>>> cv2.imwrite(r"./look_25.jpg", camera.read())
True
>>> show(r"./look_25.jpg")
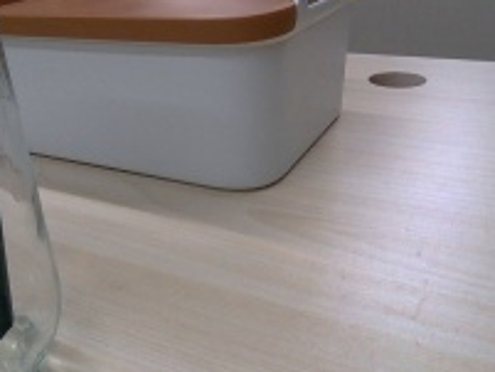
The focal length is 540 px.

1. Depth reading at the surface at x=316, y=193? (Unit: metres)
0.30
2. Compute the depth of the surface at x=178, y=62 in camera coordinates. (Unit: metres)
0.28
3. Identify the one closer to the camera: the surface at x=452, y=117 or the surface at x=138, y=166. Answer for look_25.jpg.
surface at x=138, y=166
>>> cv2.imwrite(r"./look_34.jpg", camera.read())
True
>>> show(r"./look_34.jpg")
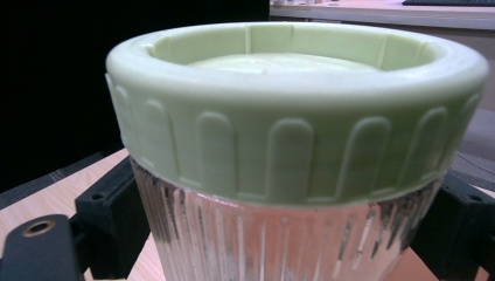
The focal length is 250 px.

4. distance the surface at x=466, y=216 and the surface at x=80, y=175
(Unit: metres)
0.52
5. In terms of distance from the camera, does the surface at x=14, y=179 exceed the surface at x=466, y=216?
yes
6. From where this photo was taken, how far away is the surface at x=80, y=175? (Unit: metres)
0.44
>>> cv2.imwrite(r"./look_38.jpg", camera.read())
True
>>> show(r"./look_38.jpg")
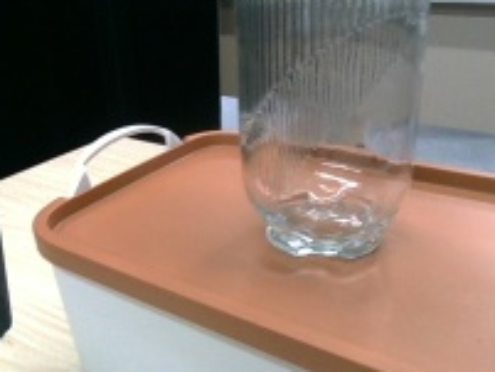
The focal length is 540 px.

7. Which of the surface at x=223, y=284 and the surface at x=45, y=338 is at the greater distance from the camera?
surface at x=45, y=338
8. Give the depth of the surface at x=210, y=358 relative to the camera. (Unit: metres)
0.22
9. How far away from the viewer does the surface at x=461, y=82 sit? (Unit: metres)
1.50
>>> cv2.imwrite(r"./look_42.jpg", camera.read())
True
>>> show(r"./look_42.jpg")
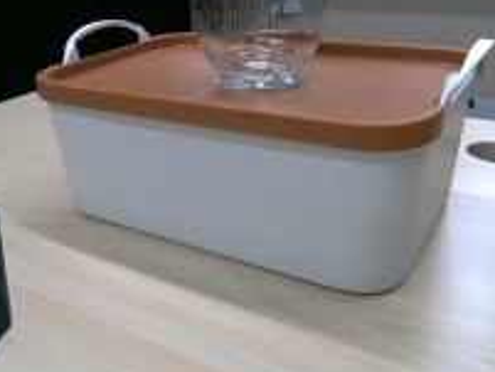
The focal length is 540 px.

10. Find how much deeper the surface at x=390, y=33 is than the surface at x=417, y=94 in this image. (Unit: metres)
1.33
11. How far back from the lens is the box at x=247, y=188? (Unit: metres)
0.29
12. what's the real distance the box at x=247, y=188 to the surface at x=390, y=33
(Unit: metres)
1.47
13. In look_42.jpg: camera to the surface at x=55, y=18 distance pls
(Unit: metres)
1.44
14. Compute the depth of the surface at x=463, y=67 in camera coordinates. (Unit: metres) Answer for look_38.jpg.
1.49
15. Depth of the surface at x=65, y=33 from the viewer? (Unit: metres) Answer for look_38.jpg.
1.39
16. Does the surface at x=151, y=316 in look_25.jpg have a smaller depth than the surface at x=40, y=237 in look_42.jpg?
yes
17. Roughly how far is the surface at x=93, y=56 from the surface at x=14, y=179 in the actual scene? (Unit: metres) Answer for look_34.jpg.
0.48
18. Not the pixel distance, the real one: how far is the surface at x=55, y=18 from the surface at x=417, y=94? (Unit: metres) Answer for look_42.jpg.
1.36
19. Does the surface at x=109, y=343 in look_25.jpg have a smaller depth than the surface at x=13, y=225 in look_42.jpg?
yes
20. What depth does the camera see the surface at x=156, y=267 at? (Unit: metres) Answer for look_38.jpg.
0.25
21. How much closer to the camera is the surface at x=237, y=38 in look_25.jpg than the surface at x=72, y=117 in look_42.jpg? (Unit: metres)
0.08
